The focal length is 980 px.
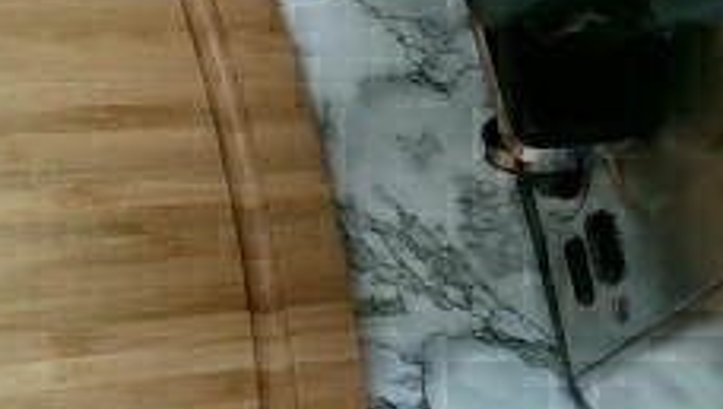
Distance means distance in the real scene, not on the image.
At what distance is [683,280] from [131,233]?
0.435ft

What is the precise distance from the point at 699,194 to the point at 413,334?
106 millimetres

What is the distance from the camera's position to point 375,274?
26.8 cm

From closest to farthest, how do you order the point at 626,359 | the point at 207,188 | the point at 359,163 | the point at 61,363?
the point at 626,359 → the point at 61,363 → the point at 207,188 → the point at 359,163

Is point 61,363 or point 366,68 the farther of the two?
point 366,68

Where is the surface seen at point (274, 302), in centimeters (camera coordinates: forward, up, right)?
(24.4, -2.5, -2.2)

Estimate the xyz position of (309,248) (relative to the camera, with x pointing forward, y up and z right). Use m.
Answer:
(0.248, -0.011, -0.013)

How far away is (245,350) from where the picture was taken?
0.775ft

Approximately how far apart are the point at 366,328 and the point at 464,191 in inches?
2.00

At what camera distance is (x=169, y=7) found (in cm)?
27.0

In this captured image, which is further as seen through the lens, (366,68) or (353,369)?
(366,68)

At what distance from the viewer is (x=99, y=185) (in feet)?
0.811

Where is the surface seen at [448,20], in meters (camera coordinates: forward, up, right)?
(0.305, 0.057, 0.027)

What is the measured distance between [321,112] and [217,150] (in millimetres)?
41

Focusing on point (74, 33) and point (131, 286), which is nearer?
point (131, 286)

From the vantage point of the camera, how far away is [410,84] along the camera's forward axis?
293 mm

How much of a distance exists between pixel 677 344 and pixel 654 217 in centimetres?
2.5

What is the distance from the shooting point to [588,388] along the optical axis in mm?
228

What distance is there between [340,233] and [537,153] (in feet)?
0.242

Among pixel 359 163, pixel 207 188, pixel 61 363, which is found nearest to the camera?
pixel 61 363

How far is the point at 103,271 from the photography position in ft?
0.784

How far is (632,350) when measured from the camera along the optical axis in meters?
0.205

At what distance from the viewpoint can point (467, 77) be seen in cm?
29.7
